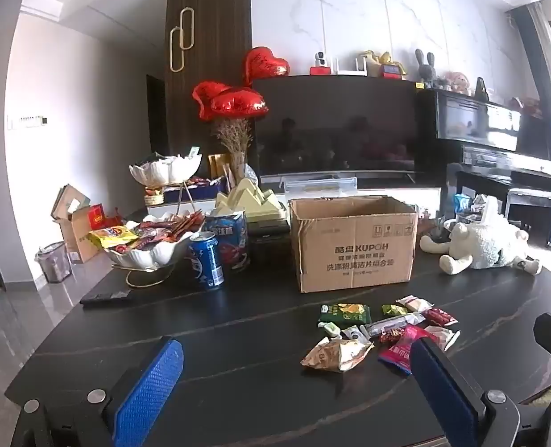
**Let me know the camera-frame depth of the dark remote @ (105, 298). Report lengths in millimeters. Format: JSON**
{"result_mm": 528}

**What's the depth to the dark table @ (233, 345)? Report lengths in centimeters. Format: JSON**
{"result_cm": 38.8}

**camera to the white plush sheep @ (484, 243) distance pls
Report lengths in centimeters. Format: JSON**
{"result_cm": 50.1}

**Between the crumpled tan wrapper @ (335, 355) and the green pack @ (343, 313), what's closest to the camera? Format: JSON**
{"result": "crumpled tan wrapper"}

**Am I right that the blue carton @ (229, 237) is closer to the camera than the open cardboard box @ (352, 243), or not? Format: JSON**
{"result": false}

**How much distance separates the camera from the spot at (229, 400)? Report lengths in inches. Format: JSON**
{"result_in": 11.2}

